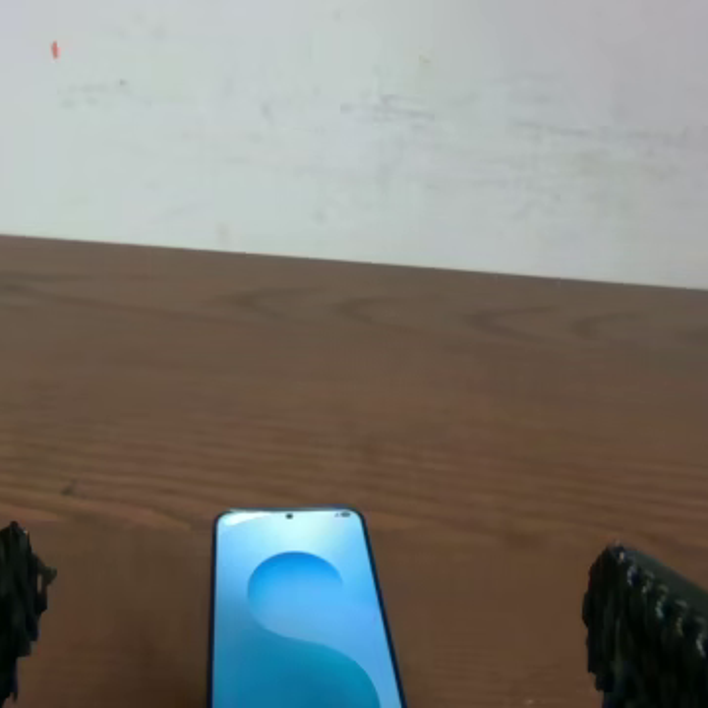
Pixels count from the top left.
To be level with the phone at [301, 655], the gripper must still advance 10 cm.
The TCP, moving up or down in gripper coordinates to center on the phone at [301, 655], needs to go 15 cm down.
